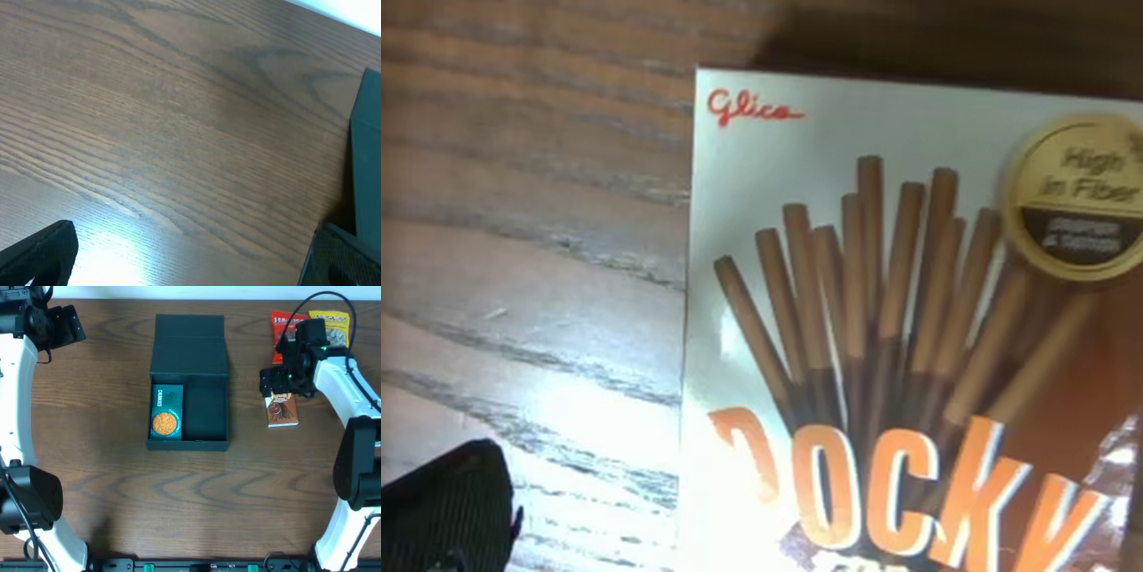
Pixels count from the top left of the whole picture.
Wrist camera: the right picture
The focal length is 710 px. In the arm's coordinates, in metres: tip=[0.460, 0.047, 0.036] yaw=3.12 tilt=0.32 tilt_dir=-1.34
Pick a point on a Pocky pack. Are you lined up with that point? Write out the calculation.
Pocky pack: at (914, 415)
Spot straight below the gripper: (853, 428)
Offset right in the image ≈ 0.010 m
Offset up in the image ≈ 0.002 m
Image right, in the arm's axes = (cos(yaw), sin(yaw)) = (cos(3.12), sin(3.12)) = (-1.000, 0.022)
Image up, in the arm's axes = (-sin(yaw), cos(yaw)) = (-0.022, -1.000)
Move = offset right × image right + offset up × image up = 0.010 × (-1.000, 0.022) + 0.002 × (-0.022, -1.000) = (-0.010, -0.002) m
Goal = tip + move = (0.460, 0.047) + (-0.010, -0.002) = (0.450, 0.045) m
Distance to move = √((-0.010)² + (-0.002)²) = 0.010 m
Lined up (within 0.02 m)? 0.010 < 0.02, so yes
